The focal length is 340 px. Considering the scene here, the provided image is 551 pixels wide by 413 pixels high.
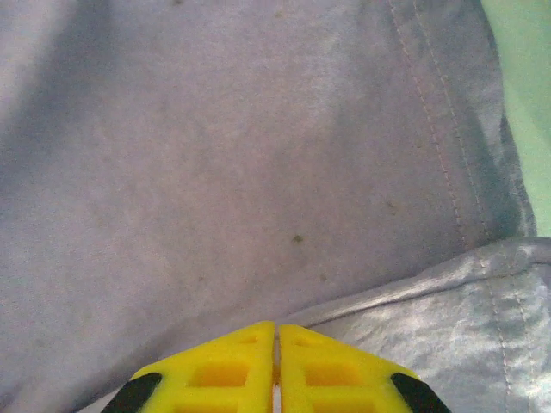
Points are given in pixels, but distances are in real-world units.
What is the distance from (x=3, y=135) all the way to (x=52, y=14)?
41mm

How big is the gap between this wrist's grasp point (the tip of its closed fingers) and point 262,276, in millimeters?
22

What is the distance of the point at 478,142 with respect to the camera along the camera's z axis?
0.340 ft

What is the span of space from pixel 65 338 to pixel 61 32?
99 millimetres

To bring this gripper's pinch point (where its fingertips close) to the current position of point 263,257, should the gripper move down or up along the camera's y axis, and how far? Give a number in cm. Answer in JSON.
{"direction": "up", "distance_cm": 2.0}

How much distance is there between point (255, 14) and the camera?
10.1 centimetres

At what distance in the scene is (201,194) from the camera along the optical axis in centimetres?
10.7

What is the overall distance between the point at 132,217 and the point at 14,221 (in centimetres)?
3.9

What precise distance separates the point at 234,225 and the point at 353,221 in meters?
0.04

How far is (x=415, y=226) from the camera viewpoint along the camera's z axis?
10.7 cm

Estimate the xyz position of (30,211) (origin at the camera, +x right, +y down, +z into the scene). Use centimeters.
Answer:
(-8.0, 0.1, 10.9)

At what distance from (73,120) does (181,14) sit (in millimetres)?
47

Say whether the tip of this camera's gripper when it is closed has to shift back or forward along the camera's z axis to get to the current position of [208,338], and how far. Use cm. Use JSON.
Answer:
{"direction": "forward", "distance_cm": 1.9}

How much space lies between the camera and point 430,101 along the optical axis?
0.10m

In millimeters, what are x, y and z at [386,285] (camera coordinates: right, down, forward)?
(36, 24, 109)

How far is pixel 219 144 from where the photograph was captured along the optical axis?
10.6 centimetres

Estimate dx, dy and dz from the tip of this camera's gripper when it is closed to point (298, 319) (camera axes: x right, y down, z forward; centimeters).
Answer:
(0.7, 0.0, 1.7)

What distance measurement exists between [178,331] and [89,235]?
0.04m

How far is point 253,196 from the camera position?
107mm

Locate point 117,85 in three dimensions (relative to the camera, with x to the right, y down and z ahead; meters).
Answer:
(-0.049, -0.039, 0.105)

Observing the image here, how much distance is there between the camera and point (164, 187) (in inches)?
4.23

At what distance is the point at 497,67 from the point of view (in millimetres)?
101
